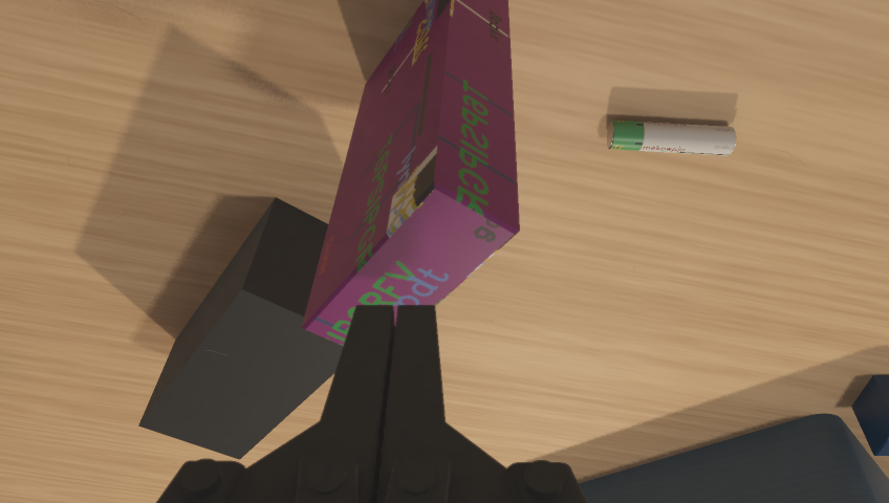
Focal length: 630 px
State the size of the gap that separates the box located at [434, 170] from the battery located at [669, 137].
0.059 m

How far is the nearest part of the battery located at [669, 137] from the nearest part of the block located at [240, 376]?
0.111 m

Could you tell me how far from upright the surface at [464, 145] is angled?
0°

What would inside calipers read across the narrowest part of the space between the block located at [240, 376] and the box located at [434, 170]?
0.070 m

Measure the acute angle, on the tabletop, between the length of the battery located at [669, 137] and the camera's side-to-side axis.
2°

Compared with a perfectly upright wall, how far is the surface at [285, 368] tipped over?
90°

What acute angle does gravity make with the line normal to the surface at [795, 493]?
90°

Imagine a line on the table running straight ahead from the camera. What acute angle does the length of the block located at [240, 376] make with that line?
33°

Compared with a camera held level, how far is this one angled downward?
45°

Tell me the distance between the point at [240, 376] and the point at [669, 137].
0.199 m

